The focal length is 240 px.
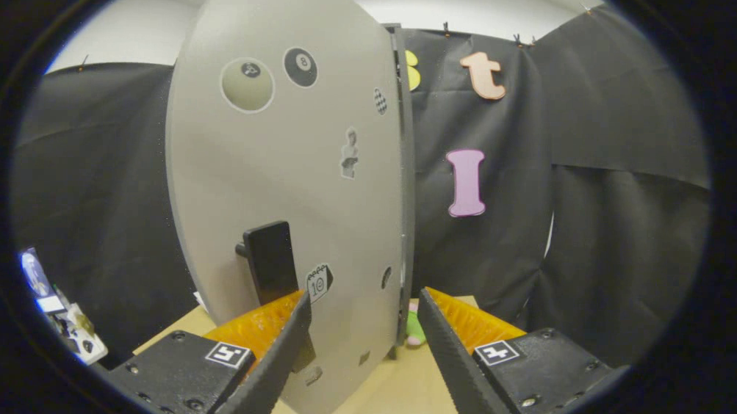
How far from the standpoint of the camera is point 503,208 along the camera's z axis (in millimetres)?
870

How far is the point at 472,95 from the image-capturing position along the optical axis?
80.3 centimetres

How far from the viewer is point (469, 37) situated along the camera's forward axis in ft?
2.40

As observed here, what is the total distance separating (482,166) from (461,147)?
0.403 ft

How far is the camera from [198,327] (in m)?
0.60

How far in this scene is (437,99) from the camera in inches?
32.89

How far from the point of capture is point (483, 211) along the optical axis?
0.89 m

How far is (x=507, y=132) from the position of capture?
2.644ft

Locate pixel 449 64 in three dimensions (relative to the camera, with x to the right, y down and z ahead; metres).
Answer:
(0.357, -0.695, 0.788)

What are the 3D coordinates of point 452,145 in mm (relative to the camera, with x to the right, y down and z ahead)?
(332, -274, 864)

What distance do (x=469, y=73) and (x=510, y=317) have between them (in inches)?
53.92

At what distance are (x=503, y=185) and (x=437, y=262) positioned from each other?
46.5 cm

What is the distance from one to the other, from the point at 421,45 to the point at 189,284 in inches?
69.43

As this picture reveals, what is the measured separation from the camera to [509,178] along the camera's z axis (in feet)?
2.77

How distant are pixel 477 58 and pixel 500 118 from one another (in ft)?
1.12

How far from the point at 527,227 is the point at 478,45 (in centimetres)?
96.3

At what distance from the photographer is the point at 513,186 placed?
844 mm

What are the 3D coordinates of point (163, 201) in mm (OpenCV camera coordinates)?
(-1002, -22, 832)
